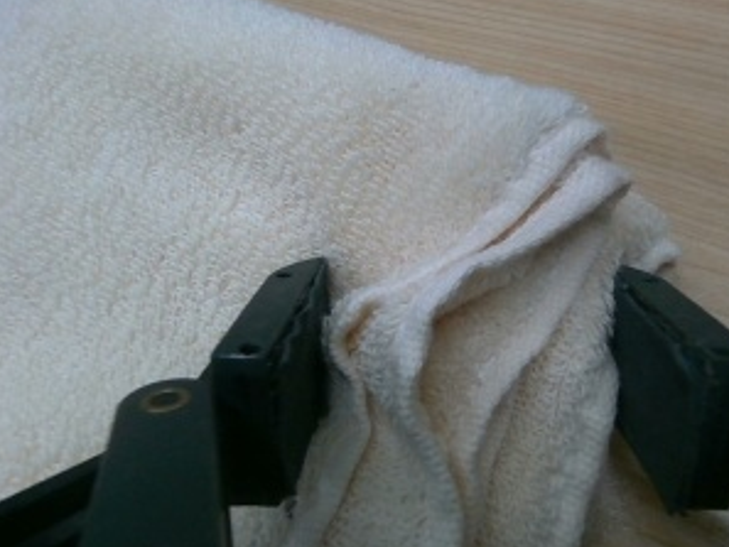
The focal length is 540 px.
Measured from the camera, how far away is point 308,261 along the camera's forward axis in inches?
3.62

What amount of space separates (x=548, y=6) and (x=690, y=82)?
0.159ft

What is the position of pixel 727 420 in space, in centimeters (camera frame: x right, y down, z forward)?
(4.4, 1.8, 6.1)

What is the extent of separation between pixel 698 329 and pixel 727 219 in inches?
2.29

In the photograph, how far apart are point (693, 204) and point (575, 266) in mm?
48

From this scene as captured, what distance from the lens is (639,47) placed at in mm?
134

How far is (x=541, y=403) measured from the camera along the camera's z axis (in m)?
0.08

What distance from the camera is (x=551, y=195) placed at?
3.36 inches

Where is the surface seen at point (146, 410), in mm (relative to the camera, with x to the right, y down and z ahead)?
(-25, 16, 63)

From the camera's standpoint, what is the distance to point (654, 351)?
71mm

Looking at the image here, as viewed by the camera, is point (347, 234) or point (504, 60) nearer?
point (347, 234)

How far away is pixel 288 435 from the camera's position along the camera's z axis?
73mm

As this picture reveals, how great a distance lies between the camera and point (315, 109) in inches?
3.75

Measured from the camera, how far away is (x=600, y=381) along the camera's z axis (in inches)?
3.22

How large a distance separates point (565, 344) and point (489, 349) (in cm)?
1.2

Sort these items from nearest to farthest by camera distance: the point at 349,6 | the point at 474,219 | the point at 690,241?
the point at 474,219
the point at 690,241
the point at 349,6

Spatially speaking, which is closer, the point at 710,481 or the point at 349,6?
the point at 710,481

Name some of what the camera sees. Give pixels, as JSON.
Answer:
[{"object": "towel", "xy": [143, 158]}]
